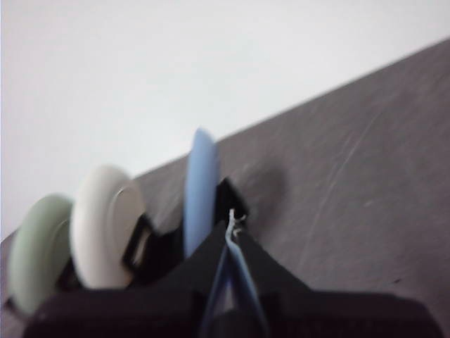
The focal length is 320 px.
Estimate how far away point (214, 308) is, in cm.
9.2
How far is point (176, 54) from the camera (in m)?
0.719
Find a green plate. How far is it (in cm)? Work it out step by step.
Location: (39, 249)
Endpoints: (26, 314), (53, 194)
Apparent size = sqrt((53 - 26)^2 + (314 - 194)^2) = 123 px
True size: about 17.8 cm
Distance from the camera = focal length * true size / apparent size = 320 * 17.8 / 123 = 46.3 cm
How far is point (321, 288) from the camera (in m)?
0.356
